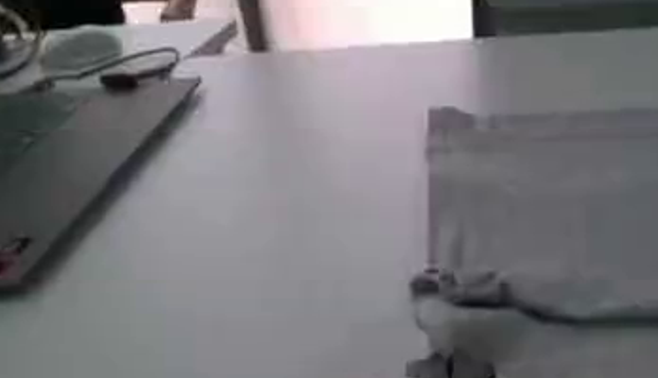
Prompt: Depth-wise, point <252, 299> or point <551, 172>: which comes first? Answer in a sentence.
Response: Point <252, 299> is the nearer one.

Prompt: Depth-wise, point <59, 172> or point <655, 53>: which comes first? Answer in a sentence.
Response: Point <59, 172> is the nearer one.

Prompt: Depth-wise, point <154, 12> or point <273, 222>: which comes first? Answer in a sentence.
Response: Point <273, 222> is the nearer one.

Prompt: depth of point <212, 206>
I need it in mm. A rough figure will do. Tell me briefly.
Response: Roughly 449mm.

